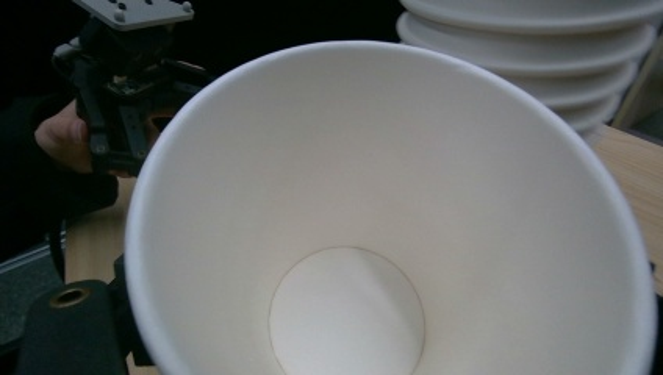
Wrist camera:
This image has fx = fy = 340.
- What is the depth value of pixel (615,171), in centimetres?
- ~35.8 centimetres
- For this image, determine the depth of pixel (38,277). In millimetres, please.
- ~1122 millimetres
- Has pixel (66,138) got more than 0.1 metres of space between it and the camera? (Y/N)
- Y
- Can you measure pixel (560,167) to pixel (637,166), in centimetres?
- ~40.5 centimetres
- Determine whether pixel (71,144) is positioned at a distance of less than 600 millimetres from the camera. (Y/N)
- Y
